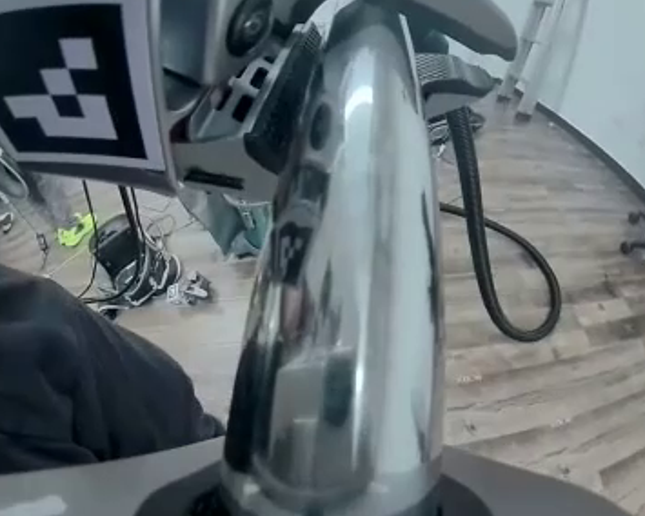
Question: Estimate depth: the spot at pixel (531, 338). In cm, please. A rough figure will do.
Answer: 79 cm

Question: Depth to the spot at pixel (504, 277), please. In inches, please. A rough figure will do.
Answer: 38 in

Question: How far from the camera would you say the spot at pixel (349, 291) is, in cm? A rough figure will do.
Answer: 6 cm

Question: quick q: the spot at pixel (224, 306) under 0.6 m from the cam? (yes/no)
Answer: no

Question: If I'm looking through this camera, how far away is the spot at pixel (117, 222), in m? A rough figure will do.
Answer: 1.32 m

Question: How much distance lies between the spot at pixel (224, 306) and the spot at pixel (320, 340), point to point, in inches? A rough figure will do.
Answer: 42 in

